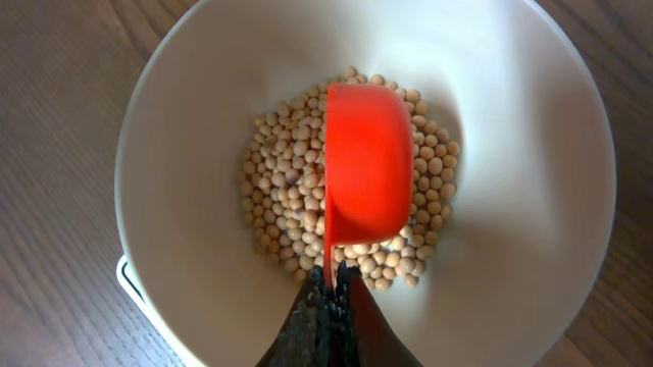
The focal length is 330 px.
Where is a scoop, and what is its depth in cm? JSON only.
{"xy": [368, 139], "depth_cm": 9.7}
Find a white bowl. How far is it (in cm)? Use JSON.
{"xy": [484, 54], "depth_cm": 13.1}
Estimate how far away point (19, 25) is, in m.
0.27
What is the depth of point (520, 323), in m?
0.10
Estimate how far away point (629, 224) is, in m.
0.19
